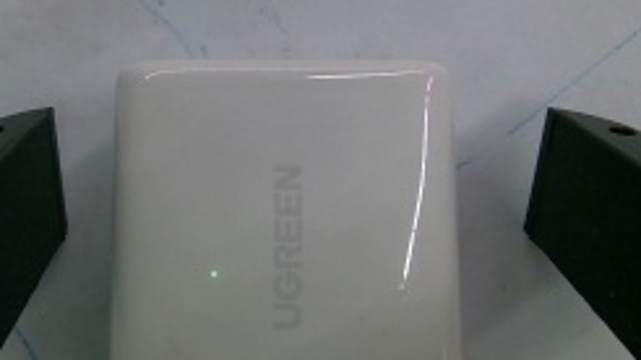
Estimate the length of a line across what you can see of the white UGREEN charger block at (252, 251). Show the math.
Actual span ≈ 4.3 cm
Endpoints: (115, 251), (454, 251)
Span in the image = 454 - 115 = 339 px
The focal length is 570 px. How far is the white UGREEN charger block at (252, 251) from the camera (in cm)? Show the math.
Distance = focal length * actual span / span in the image = 570 * 4.3 / 339 = 7.2 cm
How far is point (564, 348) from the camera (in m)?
0.096
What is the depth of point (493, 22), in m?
0.103
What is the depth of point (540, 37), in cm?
10.2
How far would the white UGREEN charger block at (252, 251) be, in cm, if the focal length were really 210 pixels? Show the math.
Distance = focal length * actual span / span in the image = 210 * 4.3 / 339 = 2.7 cm
